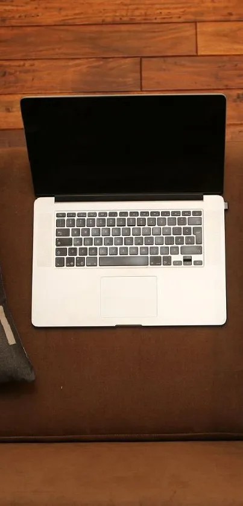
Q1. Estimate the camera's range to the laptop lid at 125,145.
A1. 60.0 in

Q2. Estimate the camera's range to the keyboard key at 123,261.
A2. 61.3 in

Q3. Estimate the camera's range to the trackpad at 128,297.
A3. 61.0 in

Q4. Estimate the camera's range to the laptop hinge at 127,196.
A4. 61.9 in

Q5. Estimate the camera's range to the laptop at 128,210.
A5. 61.9 in

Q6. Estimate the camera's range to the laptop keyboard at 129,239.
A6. 61.5 in

